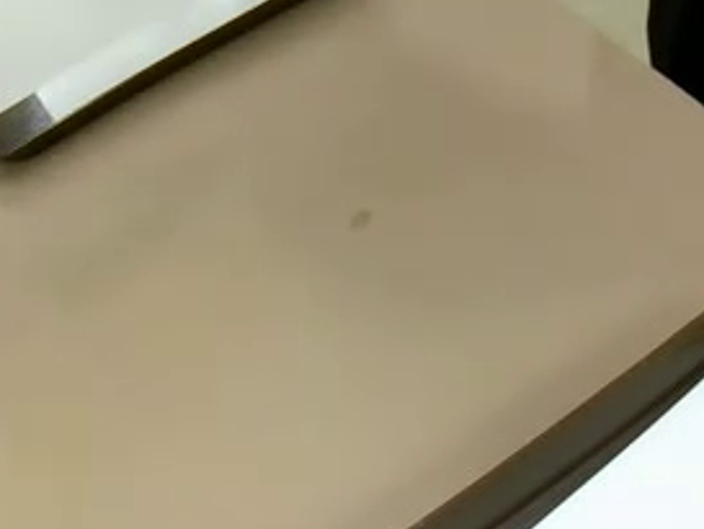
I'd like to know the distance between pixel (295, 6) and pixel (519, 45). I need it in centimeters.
19.3
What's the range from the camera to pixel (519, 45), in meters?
0.677
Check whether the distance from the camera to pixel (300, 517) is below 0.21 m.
no
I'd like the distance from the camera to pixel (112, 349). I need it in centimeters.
58.9
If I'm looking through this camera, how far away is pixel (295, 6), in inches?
29.6
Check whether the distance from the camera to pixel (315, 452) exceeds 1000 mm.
no
